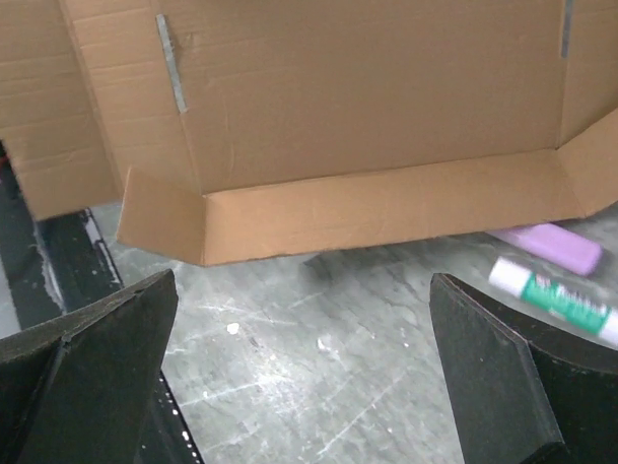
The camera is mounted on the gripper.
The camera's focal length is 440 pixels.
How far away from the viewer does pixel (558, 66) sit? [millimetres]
282 mm
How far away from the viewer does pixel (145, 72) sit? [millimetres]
274 mm
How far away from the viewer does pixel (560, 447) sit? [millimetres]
69 mm
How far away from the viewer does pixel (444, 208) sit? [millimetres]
294 mm
